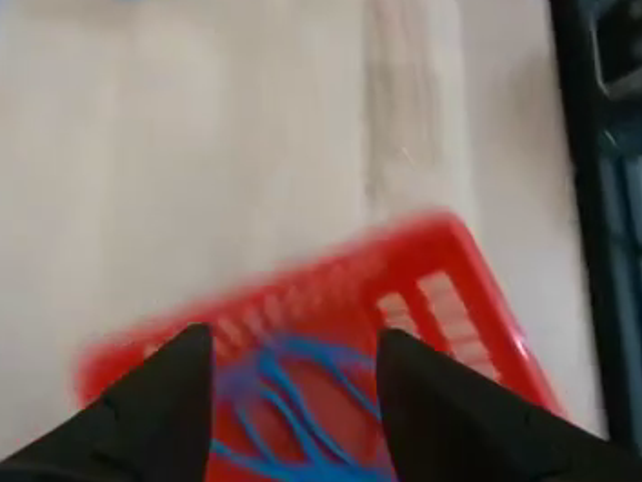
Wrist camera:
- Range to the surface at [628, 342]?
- Close to 25.6 centimeters.
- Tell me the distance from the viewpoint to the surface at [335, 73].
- 25.2 centimeters, roughly.
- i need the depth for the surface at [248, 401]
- The depth is 19.8 centimeters.
